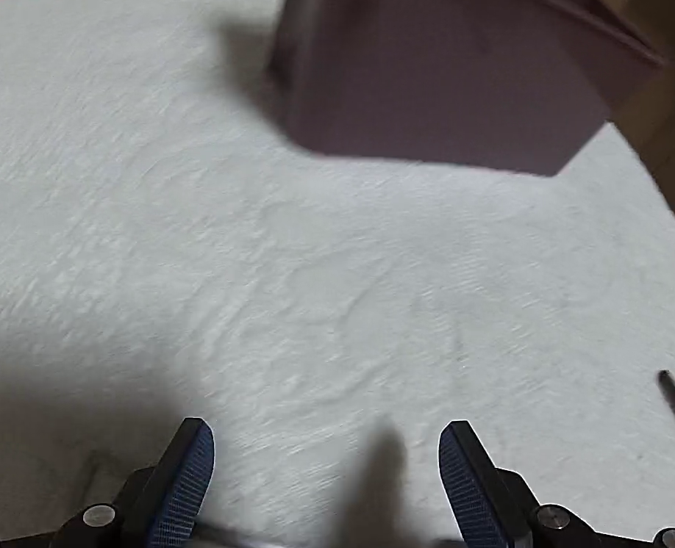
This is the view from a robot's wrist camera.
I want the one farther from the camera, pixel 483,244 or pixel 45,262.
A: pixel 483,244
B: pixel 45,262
A

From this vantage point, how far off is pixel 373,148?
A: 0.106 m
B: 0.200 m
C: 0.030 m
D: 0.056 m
B

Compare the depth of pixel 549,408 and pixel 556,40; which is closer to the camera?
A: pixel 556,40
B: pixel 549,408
A

